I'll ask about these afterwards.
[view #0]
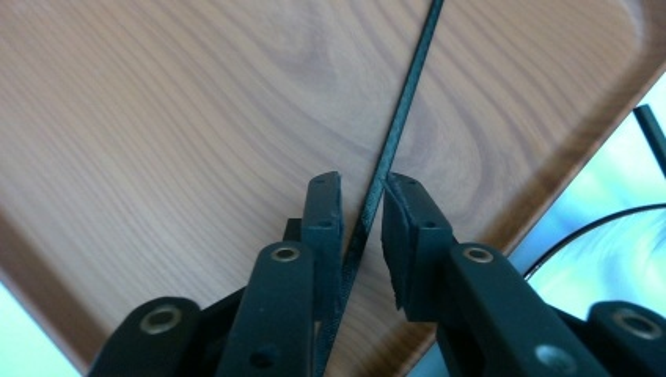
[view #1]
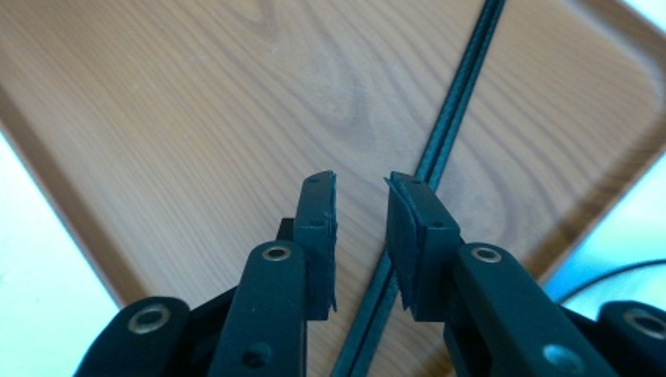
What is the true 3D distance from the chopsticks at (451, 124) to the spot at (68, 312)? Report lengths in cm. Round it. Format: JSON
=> {"estimate_cm": 18}
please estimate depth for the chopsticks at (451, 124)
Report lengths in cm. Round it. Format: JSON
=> {"estimate_cm": 16}
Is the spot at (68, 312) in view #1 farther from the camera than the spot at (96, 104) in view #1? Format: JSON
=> {"estimate": false}
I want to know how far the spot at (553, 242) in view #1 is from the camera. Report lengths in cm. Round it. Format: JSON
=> {"estimate_cm": 15}
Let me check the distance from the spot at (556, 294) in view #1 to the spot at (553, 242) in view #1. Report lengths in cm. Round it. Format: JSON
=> {"estimate_cm": 2}
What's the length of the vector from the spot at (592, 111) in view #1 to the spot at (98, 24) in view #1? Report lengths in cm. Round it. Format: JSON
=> {"estimate_cm": 25}
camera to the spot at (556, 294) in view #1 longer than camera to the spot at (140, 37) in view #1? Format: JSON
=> {"estimate": false}
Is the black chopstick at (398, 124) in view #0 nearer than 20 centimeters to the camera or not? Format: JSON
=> {"estimate": true}
